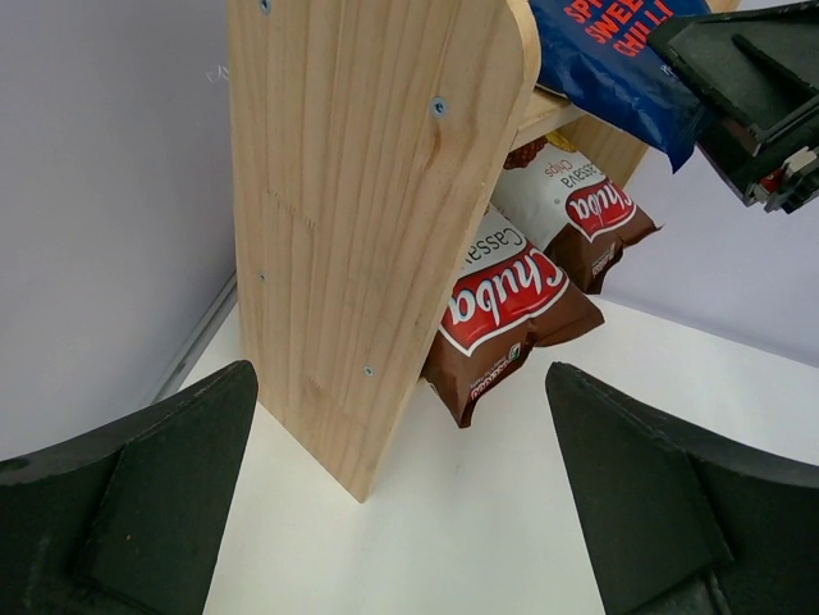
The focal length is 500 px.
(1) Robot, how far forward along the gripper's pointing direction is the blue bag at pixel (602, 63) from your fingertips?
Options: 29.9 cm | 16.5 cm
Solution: 16.5 cm
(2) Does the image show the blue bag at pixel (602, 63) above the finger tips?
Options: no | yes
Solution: yes
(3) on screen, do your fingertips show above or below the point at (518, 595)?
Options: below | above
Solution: above
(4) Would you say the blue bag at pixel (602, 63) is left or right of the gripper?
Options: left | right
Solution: right
